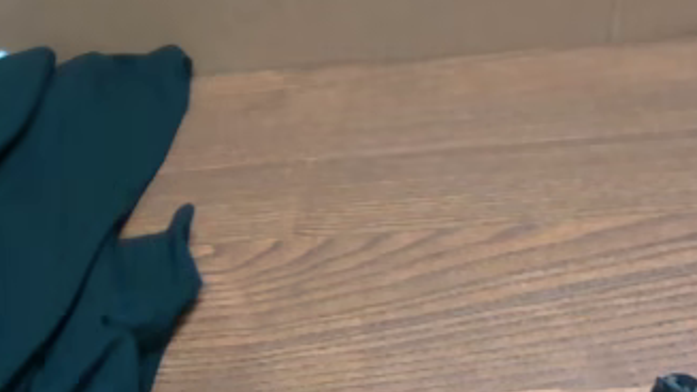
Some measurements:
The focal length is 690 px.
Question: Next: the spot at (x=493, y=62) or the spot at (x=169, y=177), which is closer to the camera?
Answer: The spot at (x=169, y=177).

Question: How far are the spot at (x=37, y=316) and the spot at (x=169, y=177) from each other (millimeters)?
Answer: About 160 mm.

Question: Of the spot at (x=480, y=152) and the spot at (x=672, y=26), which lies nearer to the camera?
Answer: The spot at (x=480, y=152).

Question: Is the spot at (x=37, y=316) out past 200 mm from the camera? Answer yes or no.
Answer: Yes.

